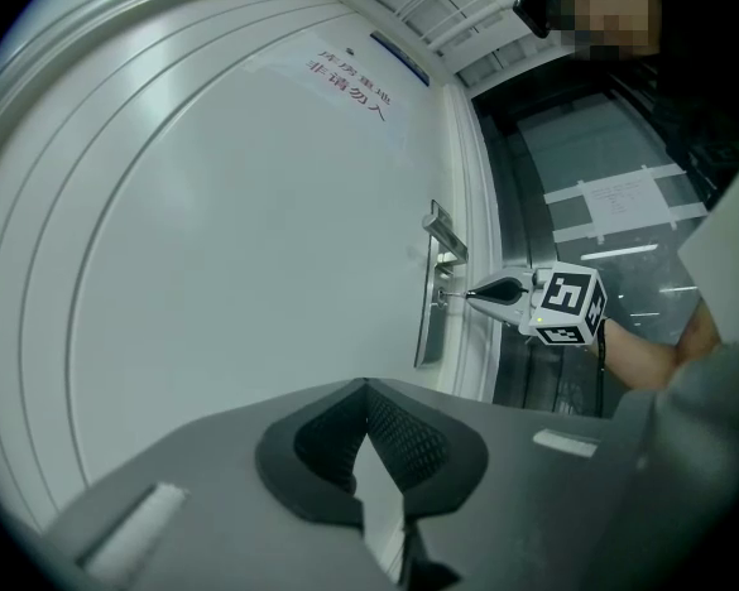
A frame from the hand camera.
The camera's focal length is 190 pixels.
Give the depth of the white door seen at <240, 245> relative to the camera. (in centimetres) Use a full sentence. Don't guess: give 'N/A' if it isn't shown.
Measured from the camera, the white door seen at <240, 245> is 16 cm away.
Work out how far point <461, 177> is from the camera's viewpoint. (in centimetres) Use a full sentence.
From the lens, point <461, 177> is about 43 cm away.
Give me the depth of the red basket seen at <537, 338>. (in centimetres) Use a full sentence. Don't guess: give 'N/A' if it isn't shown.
N/A
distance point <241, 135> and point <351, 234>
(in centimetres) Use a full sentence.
The direct distance between point <241, 135> and point <351, 234> works out to 19 cm.
